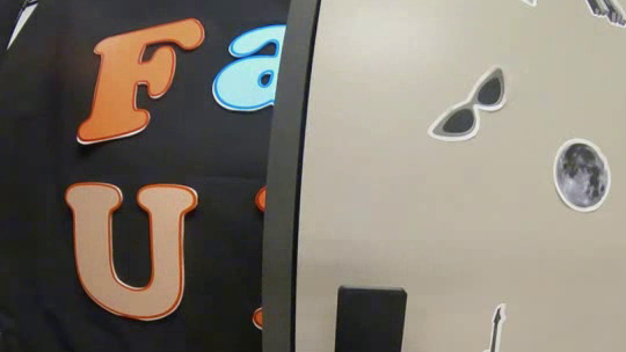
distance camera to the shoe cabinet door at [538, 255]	16.4cm
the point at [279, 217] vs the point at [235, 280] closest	the point at [279, 217]
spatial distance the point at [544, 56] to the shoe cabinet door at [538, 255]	12.9cm
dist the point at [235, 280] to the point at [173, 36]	56.8cm
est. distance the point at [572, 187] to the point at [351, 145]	12.0cm
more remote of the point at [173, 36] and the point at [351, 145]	the point at [173, 36]
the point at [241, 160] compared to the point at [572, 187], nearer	the point at [572, 187]
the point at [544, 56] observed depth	17.8cm
